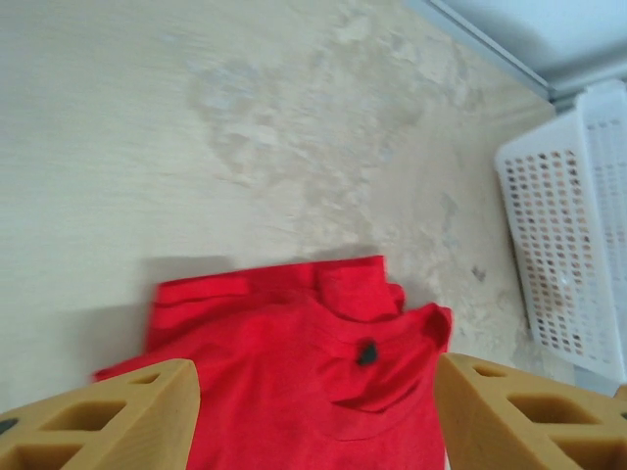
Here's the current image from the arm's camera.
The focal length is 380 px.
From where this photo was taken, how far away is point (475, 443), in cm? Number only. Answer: 7.2
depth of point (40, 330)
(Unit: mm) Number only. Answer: 165
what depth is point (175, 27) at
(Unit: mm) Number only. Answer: 215
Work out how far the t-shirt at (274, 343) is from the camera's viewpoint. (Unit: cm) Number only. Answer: 22.0
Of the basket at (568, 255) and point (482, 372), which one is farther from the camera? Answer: basket at (568, 255)
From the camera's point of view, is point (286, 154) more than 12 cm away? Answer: yes
